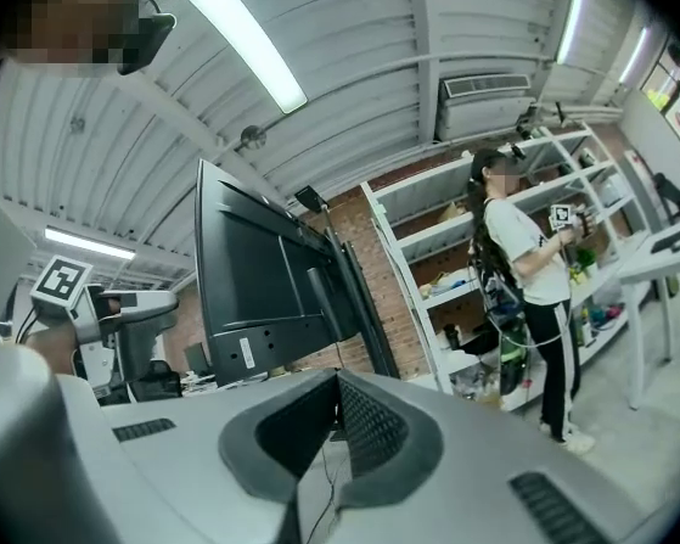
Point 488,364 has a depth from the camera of 0.97 m.
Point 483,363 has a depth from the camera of 1.00 m.
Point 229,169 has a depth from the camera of 1.69 m.
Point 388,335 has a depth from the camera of 1.68 m.
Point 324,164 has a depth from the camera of 2.09 m.
